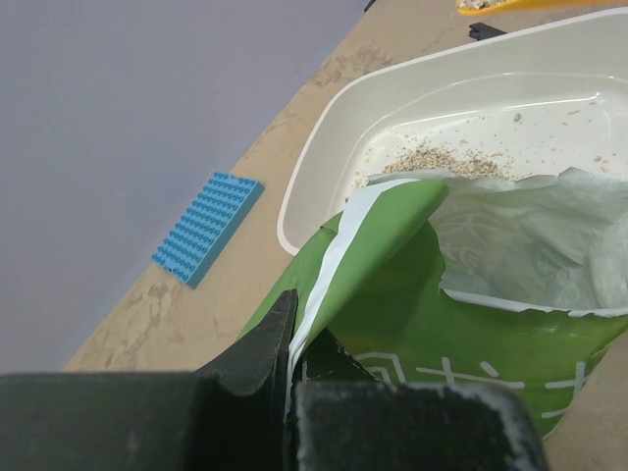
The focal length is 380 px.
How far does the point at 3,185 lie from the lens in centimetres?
52.8

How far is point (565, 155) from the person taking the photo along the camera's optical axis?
0.377m

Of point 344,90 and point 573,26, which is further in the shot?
point 344,90

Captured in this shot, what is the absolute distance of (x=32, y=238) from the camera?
0.571 m

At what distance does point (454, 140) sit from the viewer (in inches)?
18.12

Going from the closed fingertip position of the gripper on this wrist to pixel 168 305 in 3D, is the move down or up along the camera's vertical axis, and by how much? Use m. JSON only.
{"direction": "down", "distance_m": 0.077}

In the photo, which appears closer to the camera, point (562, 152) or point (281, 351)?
point (281, 351)

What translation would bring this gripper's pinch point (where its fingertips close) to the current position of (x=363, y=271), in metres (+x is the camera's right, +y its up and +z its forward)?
(0.020, 0.016, -0.045)

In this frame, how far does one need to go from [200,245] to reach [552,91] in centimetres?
49.9

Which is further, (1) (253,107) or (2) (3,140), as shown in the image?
(1) (253,107)

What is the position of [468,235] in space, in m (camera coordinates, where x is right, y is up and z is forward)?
(0.069, 0.002, 0.178)

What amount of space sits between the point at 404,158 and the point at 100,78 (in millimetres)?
454

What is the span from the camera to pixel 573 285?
0.520ft

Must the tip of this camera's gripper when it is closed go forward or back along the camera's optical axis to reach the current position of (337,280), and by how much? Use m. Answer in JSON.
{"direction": "back", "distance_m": 0.046}

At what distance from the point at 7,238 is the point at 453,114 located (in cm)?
64.9

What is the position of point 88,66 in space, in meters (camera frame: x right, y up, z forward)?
(-0.331, 0.246, 0.540)

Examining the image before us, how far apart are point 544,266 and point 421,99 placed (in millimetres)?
373

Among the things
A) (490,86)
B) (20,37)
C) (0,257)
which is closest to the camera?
(490,86)

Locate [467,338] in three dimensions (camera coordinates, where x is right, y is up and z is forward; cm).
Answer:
(5.9, -4.0, 15.2)

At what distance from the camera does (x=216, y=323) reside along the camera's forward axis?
504 millimetres

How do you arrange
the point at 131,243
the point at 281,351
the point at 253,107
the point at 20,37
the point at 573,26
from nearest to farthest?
the point at 281,351 < the point at 573,26 < the point at 20,37 < the point at 131,243 < the point at 253,107

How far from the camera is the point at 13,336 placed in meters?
0.601

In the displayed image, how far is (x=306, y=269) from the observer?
14.4 centimetres

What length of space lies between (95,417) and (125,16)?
669 mm

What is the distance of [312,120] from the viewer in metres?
0.651

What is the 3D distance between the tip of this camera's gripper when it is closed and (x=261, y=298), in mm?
349

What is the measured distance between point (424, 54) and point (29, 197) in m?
0.630
